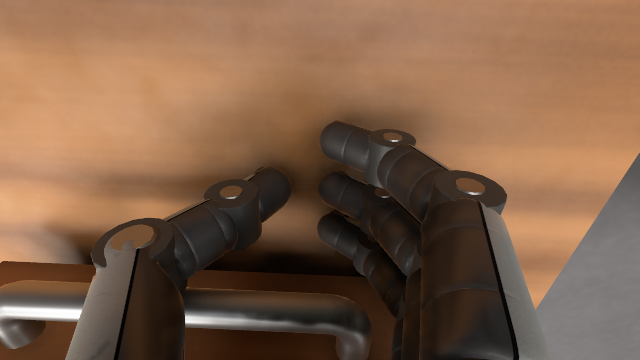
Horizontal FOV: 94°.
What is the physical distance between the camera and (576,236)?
15.3 cm

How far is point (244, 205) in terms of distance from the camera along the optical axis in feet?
0.343

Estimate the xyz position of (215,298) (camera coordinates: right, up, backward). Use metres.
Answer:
(-0.033, -0.037, -0.095)

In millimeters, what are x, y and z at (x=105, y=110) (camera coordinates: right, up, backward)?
(-89, 29, -126)

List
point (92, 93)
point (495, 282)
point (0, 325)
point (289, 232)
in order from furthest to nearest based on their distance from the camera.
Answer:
point (289, 232)
point (92, 93)
point (0, 325)
point (495, 282)

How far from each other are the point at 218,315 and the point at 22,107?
0.122 meters

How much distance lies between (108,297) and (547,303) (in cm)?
170.2

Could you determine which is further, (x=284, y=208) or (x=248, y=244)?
(x=284, y=208)

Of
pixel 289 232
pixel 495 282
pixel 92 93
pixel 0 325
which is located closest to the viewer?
pixel 495 282

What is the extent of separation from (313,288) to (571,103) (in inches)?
5.23

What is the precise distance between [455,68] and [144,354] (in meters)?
0.126

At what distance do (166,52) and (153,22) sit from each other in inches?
0.40

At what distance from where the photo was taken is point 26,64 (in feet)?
0.383

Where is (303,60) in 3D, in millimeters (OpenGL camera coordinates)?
(-6, 45, -112)

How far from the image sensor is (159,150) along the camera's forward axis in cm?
13.5

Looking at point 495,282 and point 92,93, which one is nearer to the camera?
point 495,282

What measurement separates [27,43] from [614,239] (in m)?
1.578

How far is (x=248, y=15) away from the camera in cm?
10.5

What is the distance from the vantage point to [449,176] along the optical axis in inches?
3.18

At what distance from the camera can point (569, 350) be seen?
150.0 cm

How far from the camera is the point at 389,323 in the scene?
130 mm

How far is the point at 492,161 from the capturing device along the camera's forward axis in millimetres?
132
